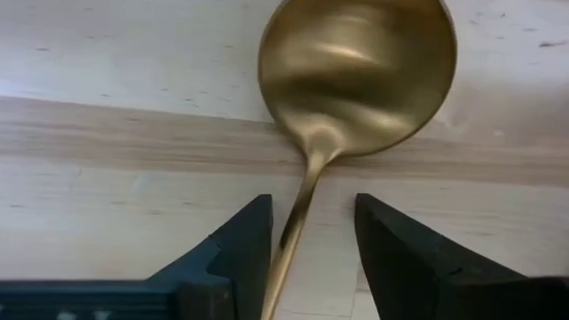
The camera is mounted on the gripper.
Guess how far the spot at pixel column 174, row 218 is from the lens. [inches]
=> 4.3 in
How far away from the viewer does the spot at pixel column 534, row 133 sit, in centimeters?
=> 10.2 cm
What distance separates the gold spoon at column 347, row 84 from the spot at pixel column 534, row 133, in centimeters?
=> 6.5 cm
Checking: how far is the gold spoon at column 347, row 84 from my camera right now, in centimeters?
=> 8.4 cm
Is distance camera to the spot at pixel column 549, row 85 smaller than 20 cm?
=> Yes
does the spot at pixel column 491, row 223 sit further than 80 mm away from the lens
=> Yes
